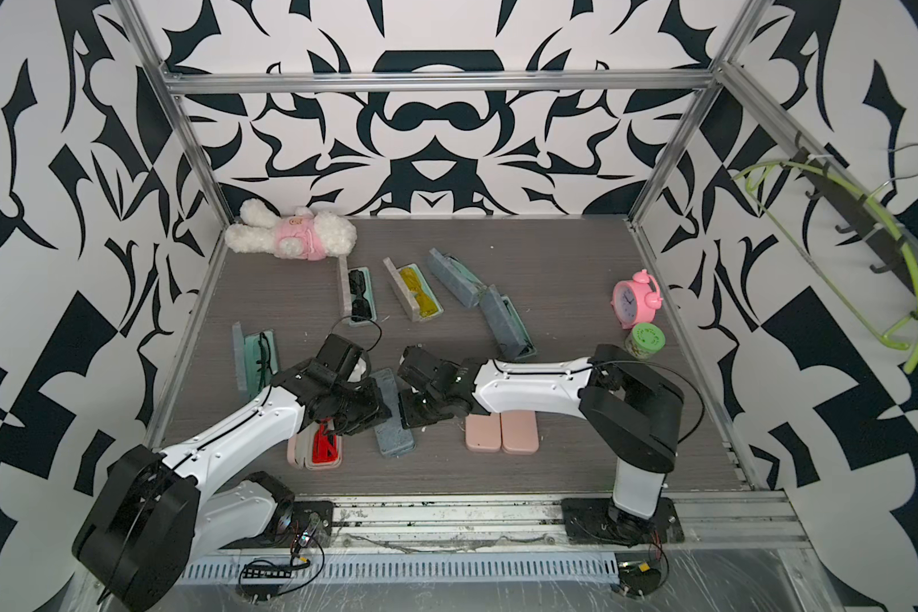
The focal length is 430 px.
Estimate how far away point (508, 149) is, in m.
1.11
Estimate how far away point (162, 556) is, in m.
0.40
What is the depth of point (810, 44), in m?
0.74
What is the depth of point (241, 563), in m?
0.72
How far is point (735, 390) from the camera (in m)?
0.91
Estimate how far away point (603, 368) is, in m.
0.50
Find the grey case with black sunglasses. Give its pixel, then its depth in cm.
(357, 303), 103.0 cm
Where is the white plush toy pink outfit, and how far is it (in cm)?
(313, 236), 106.9 cm
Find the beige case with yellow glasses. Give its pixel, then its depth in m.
(415, 293), 1.050 m
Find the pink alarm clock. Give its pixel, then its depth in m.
(635, 301), 0.944 m
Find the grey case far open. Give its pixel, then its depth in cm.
(470, 290), 98.1 cm
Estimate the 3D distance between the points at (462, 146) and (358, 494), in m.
0.81
